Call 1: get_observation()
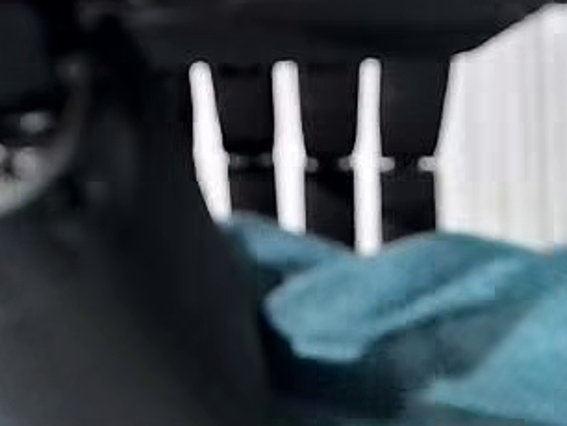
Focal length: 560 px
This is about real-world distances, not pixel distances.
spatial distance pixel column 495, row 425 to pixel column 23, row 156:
7.4 cm
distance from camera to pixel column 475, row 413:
8.5 cm
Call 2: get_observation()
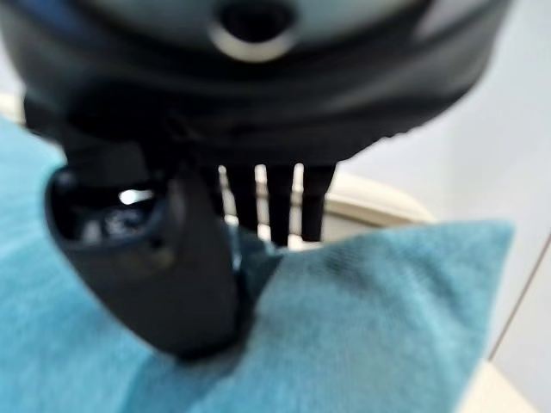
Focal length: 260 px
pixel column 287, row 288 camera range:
9.7 cm
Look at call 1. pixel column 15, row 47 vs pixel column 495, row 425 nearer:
pixel column 15, row 47
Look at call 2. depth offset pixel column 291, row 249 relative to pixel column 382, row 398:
3.1 cm
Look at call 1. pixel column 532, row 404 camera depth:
8.2 cm
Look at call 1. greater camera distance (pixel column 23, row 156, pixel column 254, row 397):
pixel column 254, row 397
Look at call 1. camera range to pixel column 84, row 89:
6.4 cm
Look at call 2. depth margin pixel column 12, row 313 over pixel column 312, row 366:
2.6 cm
